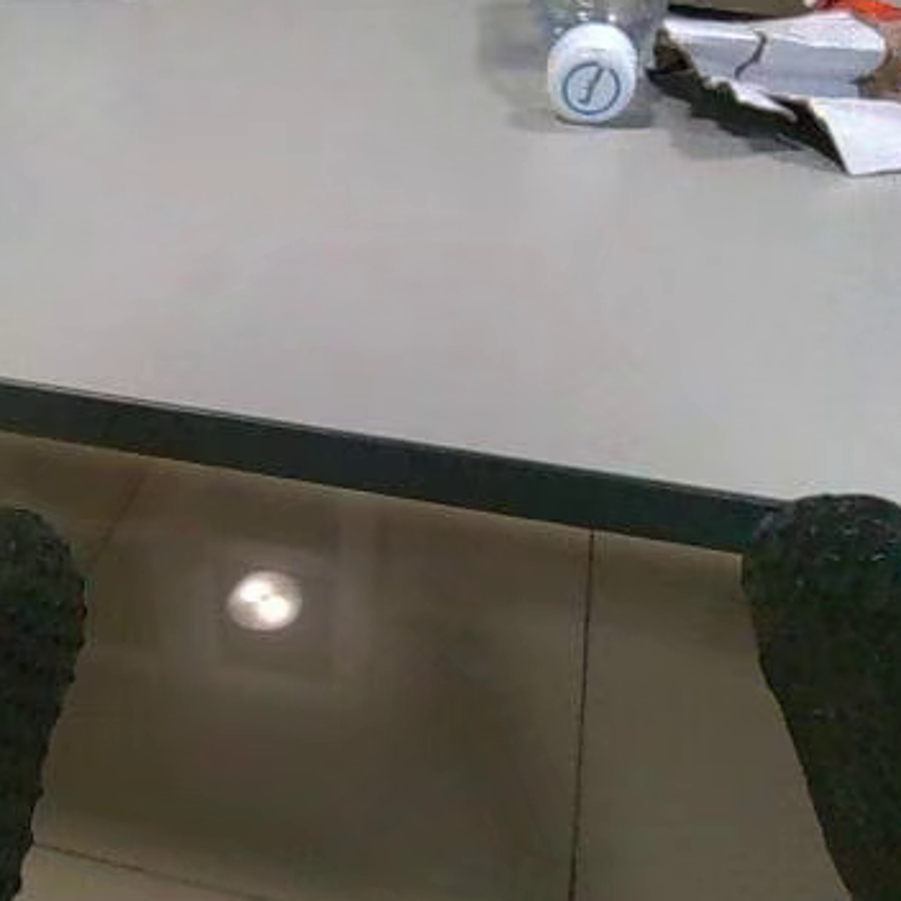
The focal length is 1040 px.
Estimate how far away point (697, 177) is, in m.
0.36
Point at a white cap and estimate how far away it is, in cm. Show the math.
Location: (592, 75)
Opposite edges: (593, 24), (593, 124)
Apparent size = 124 - 24 = 100 px
True size: about 3.4 cm
Depth = focal length * true size / apparent size = 1040 * 3.4 / 100 = 35.4 cm
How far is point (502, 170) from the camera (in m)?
0.36
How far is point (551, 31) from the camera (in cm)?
40.2
